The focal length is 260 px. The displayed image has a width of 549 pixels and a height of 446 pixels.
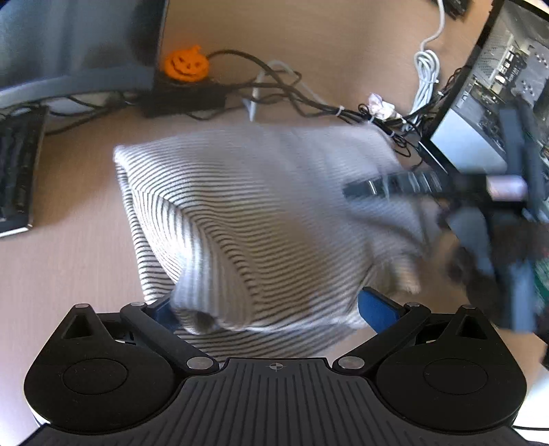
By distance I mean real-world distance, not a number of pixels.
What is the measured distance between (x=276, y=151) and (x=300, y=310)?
14.5 centimetres

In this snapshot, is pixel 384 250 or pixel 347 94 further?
pixel 347 94

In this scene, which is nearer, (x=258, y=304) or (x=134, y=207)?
(x=258, y=304)

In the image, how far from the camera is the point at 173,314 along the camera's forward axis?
0.356 ft

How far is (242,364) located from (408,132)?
1.704ft

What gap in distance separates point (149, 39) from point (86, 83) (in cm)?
5.4

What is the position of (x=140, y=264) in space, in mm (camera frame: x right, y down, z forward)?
(-80, 22, 139)

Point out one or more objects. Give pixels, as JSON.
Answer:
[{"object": "black keyboard", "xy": [17, 172]}]

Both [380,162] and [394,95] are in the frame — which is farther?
[394,95]

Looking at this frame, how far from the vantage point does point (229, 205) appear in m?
0.165

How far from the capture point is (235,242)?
0.149 metres

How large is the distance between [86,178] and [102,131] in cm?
7.8

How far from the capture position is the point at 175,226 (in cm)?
13.3

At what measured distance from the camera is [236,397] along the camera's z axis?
4.8 cm

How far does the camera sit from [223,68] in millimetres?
308

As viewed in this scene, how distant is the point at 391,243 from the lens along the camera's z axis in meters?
0.201

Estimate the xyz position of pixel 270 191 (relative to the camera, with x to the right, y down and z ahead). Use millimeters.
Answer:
(-3, -26, 188)

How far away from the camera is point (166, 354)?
0.064 m
